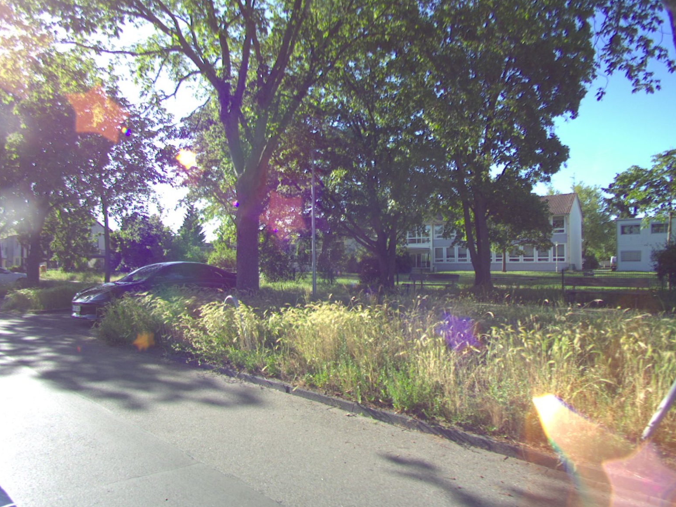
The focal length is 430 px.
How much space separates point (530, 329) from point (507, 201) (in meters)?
8.81

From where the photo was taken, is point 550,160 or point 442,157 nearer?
point 442,157

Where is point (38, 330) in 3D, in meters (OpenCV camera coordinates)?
(-6.97, 1.74, 9.72)

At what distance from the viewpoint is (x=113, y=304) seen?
8366 millimetres

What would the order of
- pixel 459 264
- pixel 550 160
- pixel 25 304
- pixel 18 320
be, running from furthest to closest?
pixel 459 264
pixel 550 160
pixel 25 304
pixel 18 320

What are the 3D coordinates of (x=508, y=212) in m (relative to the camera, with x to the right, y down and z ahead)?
(5.94, -1.39, 15.53)

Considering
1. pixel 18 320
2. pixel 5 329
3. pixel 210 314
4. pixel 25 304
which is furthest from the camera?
pixel 25 304

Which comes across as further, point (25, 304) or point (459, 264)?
point (459, 264)

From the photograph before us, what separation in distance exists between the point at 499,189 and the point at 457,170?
5.56 ft

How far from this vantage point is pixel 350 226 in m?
19.9

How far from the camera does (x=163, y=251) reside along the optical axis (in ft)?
97.9

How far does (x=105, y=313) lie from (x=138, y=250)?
25.0m

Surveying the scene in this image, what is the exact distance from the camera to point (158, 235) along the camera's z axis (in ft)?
108

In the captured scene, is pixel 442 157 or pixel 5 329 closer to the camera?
pixel 5 329

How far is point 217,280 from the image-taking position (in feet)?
40.3

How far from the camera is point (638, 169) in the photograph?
1757cm

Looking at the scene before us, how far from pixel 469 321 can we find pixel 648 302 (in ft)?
27.3

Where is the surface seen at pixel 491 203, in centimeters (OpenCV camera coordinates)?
(572, -181, 1653)

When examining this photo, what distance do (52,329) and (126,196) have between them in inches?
521

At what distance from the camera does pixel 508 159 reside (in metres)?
16.9

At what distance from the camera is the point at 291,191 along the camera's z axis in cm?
1926

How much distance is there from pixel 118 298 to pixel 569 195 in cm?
6410

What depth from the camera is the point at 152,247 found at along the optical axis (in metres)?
31.4
